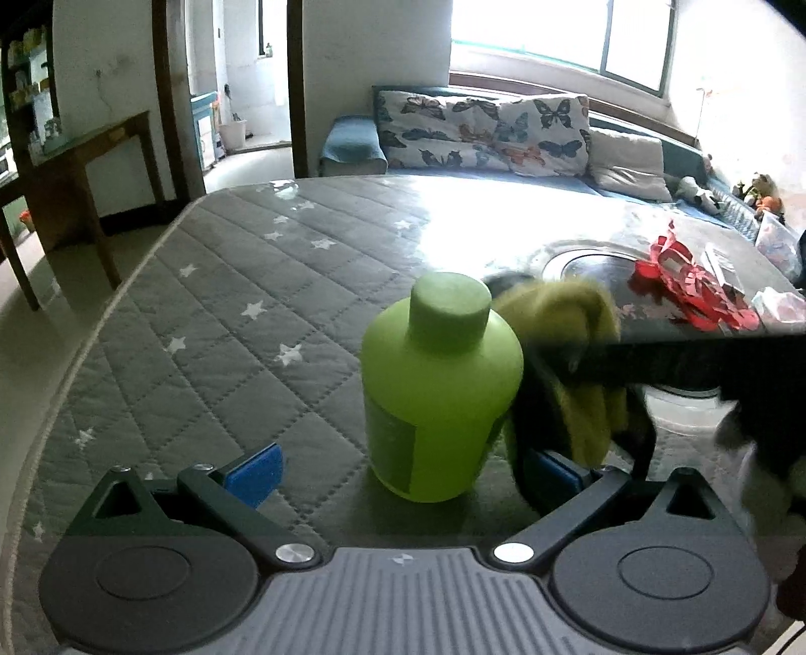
Input: camera fixed. does the grey star-quilted table cover at (226, 322) move left or right to get centred horizontally?
Output: right
Input: i need to know: does the grey star-quilted table cover at (226, 322) go farther from the camera or closer to the camera when it's moved to the lime-green capped bottle?
Output: closer
Input: Which way must the grey star-quilted table cover at (226, 322) move to reach the lime-green capped bottle, left or right?
Output: right
Input: Does the lime-green capped bottle have a width below 5.3 in? (Y/N)
Output: Y
